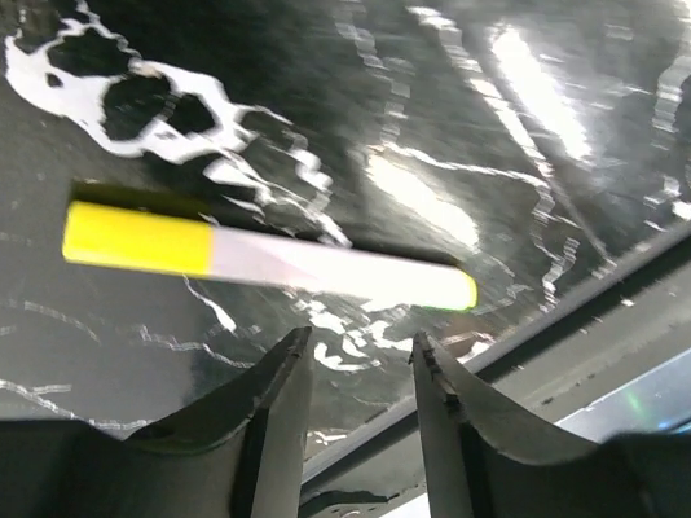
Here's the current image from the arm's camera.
1. I need the width of the yellow-and-white pen.
Roughly 1.3 cm
2. Say the depth of the yellow-and-white pen.
Roughly 10.9 cm
